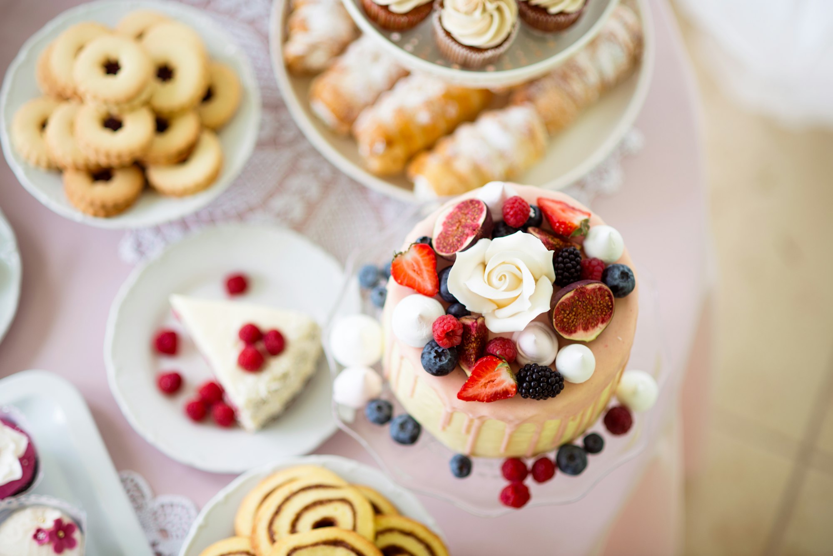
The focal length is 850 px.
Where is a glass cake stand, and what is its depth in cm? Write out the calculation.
Location: (486, 472)
Endpoints: (334, 377), (654, 435)
Size in the image = sqrt((654 - 334)^2 + (435 - 377)^2) = 325 px
True size: about 22.7 cm
Distance from the camera = focal length * true size / size in the image = 850 * 22.7 / 325 = 59.4 cm
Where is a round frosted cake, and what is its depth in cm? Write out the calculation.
Location: (512, 303)
Endpoints: (465, 453), (552, 193)
Size in the image = sqrt((552 - 465)^2 + (453 - 193)^2) = 274 px
True size: about 16.7 cm
Distance from the camera = focal length * true size / size in the image = 850 * 16.7 / 274 = 51.8 cm
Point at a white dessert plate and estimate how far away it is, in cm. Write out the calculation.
Location: (204, 277)
Endpoints: (171, 457), (266, 227)
Size in the image = sqrt((266 - 171)^2 + (457 - 227)^2) = 249 px
True size: about 19.6 cm
Distance from the camera = focal length * true size / size in the image = 850 * 19.6 / 249 = 66.9 cm
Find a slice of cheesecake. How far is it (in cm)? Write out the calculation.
Location: (228, 346)
Endpoints: (175, 295), (300, 390)
Size in the image = sqrt((300 - 175)^2 + (390 - 295)^2) = 157 px
True size: about 12.3 cm
Distance from the camera = focal length * true size / size in the image = 850 * 12.3 / 157 = 66.6 cm
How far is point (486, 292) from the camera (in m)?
0.49
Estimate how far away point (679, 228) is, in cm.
71.7
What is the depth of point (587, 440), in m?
0.58
